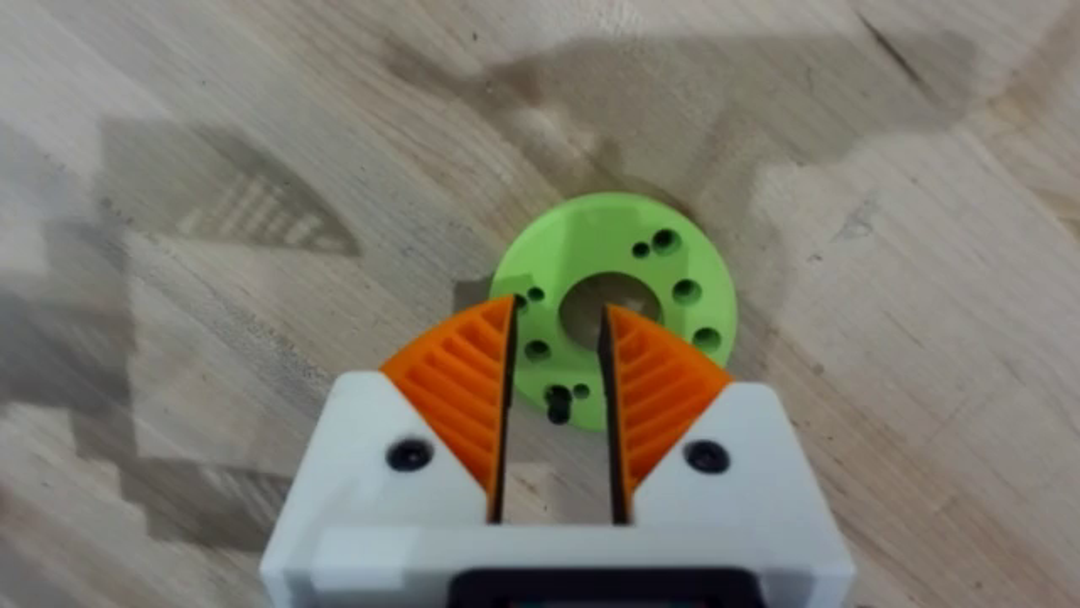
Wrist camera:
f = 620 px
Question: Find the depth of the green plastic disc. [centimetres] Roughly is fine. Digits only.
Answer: 21

